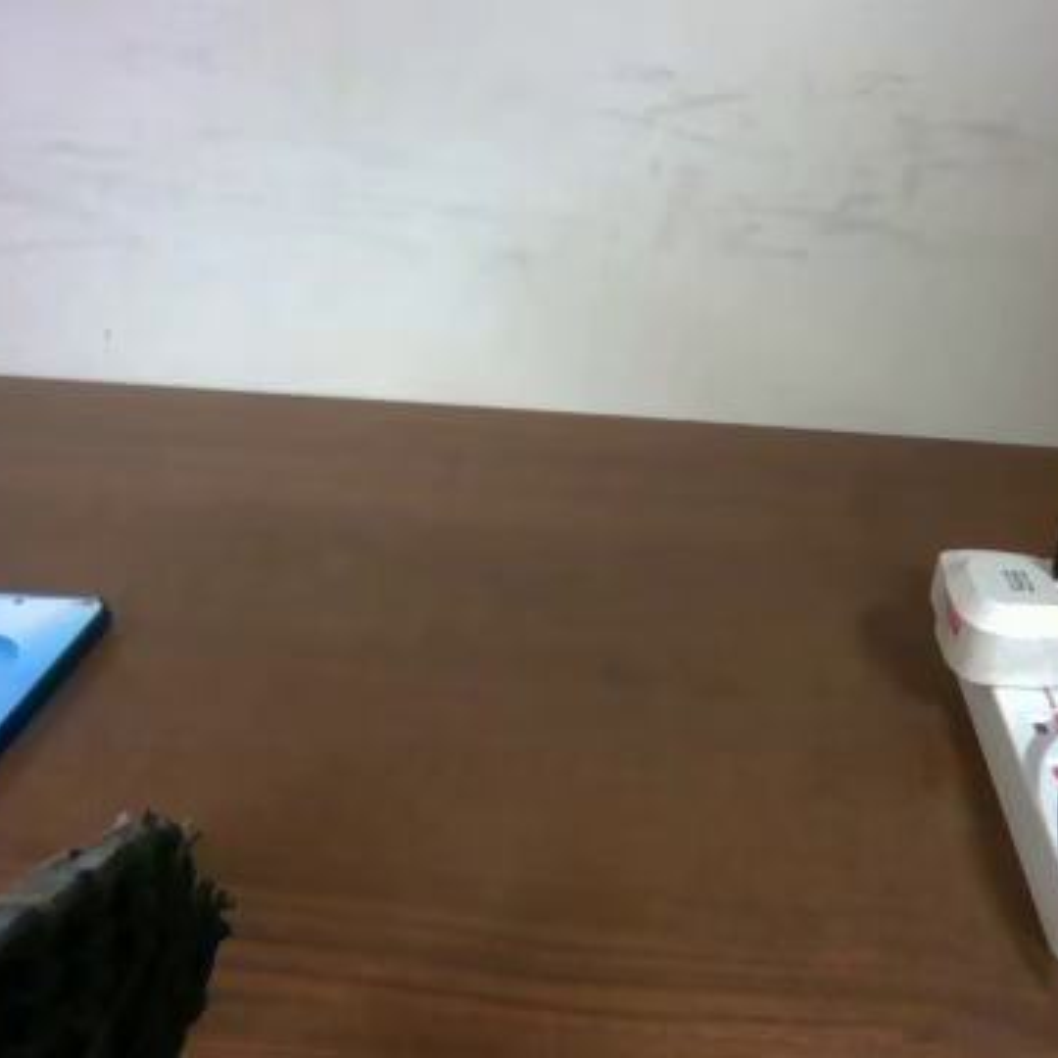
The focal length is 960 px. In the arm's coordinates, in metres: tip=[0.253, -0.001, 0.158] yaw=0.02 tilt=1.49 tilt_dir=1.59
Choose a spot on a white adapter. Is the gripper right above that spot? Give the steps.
White adapter: at (1035, 636)
Where the gripper would land: below the picture
Error right in the picture ~ 0.142 m
Error up in the picture ~ 0.218 m
Picture right, in the arm's axes = (cos(yaw), sin(yaw)) = (cos(0.02), sin(0.02)) = (1.000, 0.020)
Picture up, in the arm's axes = (-sin(yaw), cos(yaw)) = (-0.020, 1.000)
Move = error right * picture right + error up * picture up = 0.142 * (1.000, 0.020) + 0.218 * (-0.020, 1.000) = (0.138, 0.221) m
Goal = tip + move = (0.253, -0.001) + (0.138, 0.221) = (0.391, 0.220) m
Distance to move = sqrt(0.138**2 + 0.221**2) = 0.261 m
Lined up (within 0.02 m)? 0.261 >= 0.02, so no
